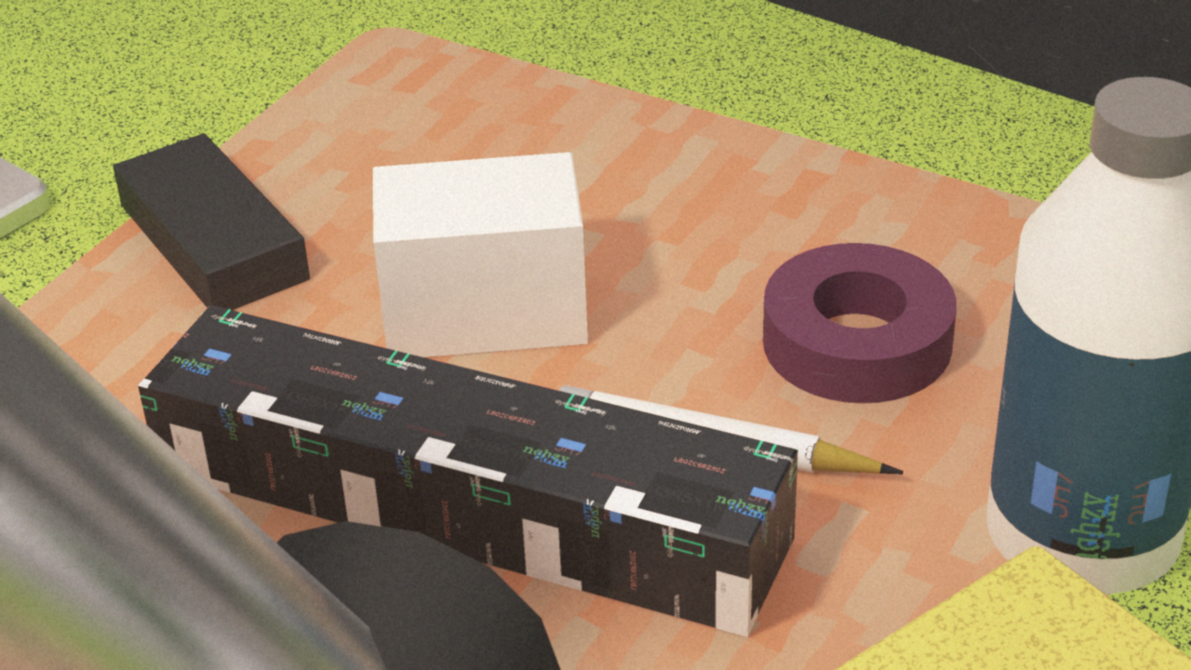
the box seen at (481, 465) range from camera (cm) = 61.0
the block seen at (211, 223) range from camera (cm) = 74.5
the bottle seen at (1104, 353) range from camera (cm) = 55.9
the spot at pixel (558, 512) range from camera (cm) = 60.4
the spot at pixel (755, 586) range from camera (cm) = 59.9
